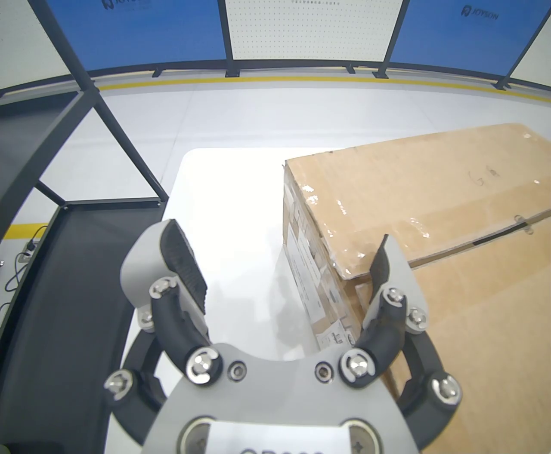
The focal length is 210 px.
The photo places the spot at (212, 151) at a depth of 424 millimetres.
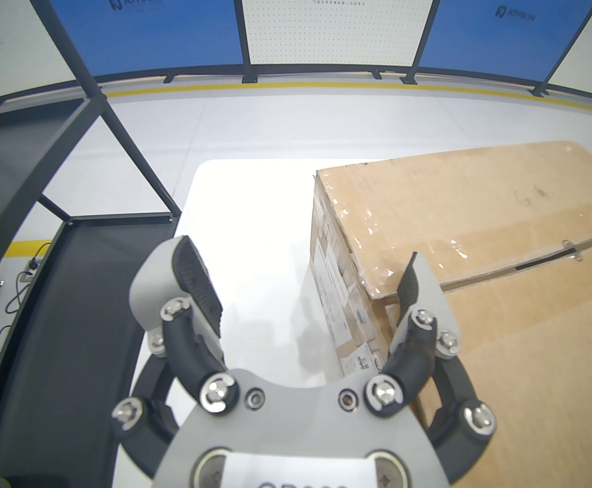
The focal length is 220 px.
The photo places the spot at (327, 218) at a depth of 176 millimetres.
